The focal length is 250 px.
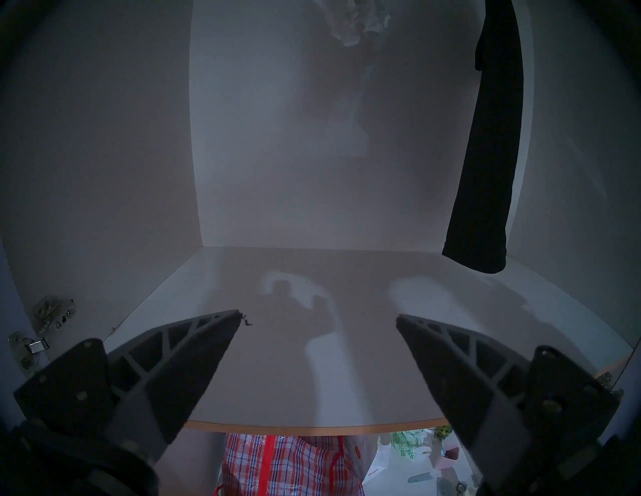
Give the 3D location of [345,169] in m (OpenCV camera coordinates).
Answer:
(0.069, -0.202, 0.633)

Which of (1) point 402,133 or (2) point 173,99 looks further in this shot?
(1) point 402,133

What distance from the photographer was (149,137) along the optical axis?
1.343ft

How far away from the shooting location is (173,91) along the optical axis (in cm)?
47.2

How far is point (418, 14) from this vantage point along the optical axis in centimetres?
49.3

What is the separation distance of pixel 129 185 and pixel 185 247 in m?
0.246

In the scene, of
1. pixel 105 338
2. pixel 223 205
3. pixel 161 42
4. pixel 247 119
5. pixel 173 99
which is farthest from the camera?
pixel 223 205

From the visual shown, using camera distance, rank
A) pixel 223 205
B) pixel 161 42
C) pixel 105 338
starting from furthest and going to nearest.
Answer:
pixel 223 205
pixel 161 42
pixel 105 338

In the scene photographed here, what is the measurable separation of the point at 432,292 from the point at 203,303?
18.15 inches

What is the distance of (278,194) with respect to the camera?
0.649m

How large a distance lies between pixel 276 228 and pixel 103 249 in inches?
16.71

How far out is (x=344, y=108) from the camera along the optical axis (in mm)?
579

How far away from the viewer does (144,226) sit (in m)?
0.417

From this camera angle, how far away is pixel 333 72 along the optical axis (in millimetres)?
547

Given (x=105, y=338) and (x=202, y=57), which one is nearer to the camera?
(x=105, y=338)

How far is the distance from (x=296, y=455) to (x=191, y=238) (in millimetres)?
723

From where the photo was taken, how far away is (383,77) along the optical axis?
552 mm

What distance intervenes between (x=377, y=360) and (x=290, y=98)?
0.591 metres

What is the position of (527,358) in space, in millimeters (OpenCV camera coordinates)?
(323, 173, 318)

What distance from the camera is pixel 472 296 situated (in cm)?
49.4

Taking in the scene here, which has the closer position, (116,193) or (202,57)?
(116,193)

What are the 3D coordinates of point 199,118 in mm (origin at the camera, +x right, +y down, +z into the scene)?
(-301, -324, 573)

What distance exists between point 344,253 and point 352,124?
34.0 centimetres
